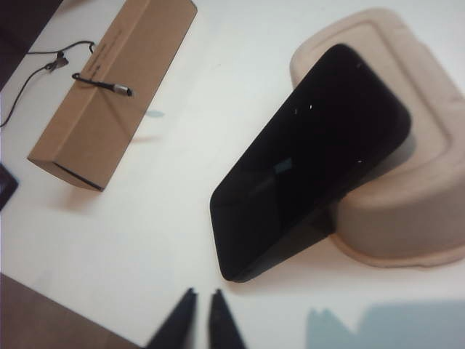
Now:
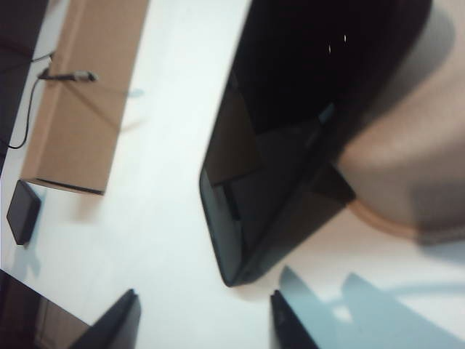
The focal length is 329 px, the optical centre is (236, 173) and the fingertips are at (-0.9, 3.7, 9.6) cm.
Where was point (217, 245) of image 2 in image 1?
[219, 248]
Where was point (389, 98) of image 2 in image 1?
[376, 172]
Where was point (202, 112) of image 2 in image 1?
[218, 144]
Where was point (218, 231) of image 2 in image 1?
[221, 238]
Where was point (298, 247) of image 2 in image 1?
[285, 260]
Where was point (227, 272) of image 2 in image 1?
[227, 268]
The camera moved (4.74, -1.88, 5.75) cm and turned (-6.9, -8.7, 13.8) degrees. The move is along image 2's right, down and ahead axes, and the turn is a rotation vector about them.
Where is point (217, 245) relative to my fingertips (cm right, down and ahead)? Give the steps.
Same point in image 1: (219, 248)
Lens distortion: small
Corrected for the turn = (219, 248) rotated by (6.9, 8.7, -13.8) degrees = (282, 204)
Shift in x = 282 - 217 = 65 px
Pixels from centre = 282 - 236 = 46 px
Depth = (focal length * move right - pixels from centre * move ahead) / shift = (329 * 4.74 - 46 * 5.75) / 65 = (1559.46 - 264.5) / 65 = 1294.96 / 65 = 19.9 cm
Right of the camera = (x - centre x) * depth / focal length = (217 - 236) * 19.9 / 329 = -1.1 cm
Down from the camera = (y - centre y) * depth / focal length = (245 - 173) * 19.9 / 329 = 4.4 cm
Offset = (right, down, depth) - fingertips = (-1.1, 4.4, 19.9) - (-0.9, 3.7, 9.6) = (-0.2, 0.7, 10.3) cm
If I closed now, would that point be between the fingertips? no
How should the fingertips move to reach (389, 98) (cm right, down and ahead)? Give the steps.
Same point in image 1: (376, 172)
Lens distortion: small
Corrected for the turn = (376, 172) rotated by (6.9, 8.7, -13.8) degrees = (432, 88)
Shift in x = 432 - 389 = 43 px
Pixels from centre = 432 - 236 = 196 px
Depth = (focal length * move right - pixels from centre * move ahead) / shift = (329 * 4.74 - 196 * 5.75) / 43 = (1559.46 - 1127) / 43 = 432.46 / 43 = 10.1 cm
Right of the camera = (x - centre x) * depth / focal length = (389 - 236) * 10.1 / 329 = 4.7 cm
Down from the camera = (y - centre y) * depth / focal length = (98 - 173) * 10.1 / 329 = -2.3 cm
Offset = (right, down, depth) - fingertips = (4.7, -2.3, 10.1) - (-0.9, 3.7, 9.6) = (5.6, -6.0, 0.5) cm
If I closed now, would that point be between the fingertips? no
